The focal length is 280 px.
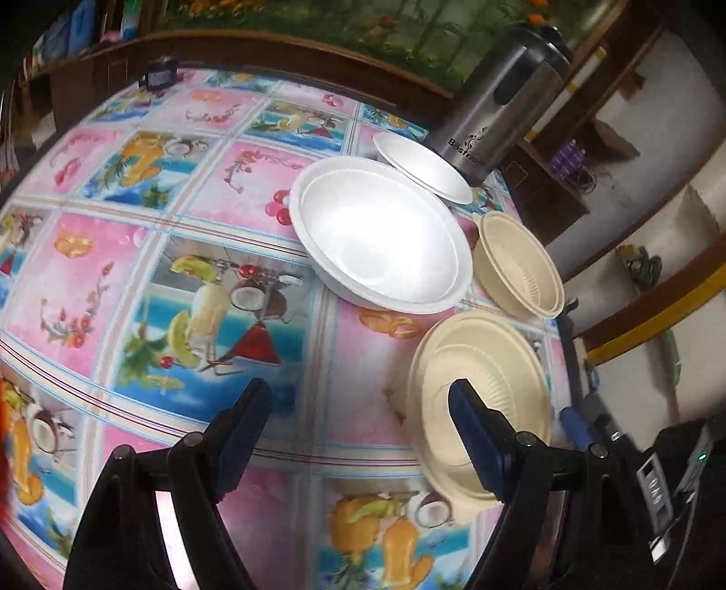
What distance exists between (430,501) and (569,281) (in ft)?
4.194

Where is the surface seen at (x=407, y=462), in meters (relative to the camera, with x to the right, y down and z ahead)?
(0.033, 0.108, 0.172)

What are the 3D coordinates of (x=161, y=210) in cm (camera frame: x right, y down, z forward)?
(-16.8, -8.3, 18.3)

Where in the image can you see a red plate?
(2, 473)

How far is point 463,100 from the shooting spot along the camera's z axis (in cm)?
31.1

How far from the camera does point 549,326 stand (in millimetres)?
318

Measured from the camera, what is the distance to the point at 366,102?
1.365ft

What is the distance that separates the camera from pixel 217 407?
145 millimetres

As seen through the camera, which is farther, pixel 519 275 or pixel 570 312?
pixel 570 312

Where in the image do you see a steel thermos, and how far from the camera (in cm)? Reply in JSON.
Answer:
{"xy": [504, 95], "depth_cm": 24.0}

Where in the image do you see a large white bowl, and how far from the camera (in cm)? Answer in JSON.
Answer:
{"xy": [381, 236], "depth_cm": 24.6}

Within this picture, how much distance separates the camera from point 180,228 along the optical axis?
0.183 m

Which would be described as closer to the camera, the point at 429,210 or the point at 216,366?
the point at 216,366

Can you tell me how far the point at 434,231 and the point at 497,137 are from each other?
243 mm

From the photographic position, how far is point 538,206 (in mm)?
1147

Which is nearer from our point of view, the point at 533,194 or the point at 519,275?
the point at 519,275

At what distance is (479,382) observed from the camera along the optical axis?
225 mm

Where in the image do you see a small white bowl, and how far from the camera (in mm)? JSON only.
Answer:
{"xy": [422, 165], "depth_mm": 315}

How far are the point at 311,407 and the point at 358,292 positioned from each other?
0.258ft

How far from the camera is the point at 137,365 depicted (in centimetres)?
13.3
